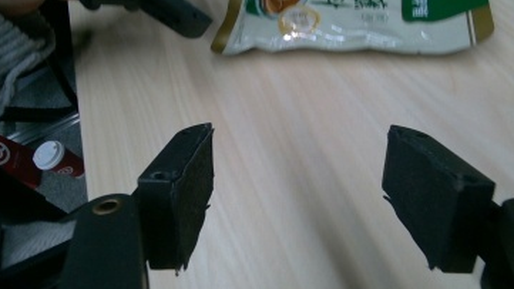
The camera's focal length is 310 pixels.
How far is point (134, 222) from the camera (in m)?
0.061
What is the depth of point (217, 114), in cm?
21.7
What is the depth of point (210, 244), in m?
0.175
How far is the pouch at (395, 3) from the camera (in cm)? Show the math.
Real size ≈ 18.5 cm
Edge pixels: (228, 3), (489, 3)
Size in pixels = 489 - 228 = 261 px
Distance = focal length · real size / size in pixels = 310 · 18.5 / 261 = 22.0 cm
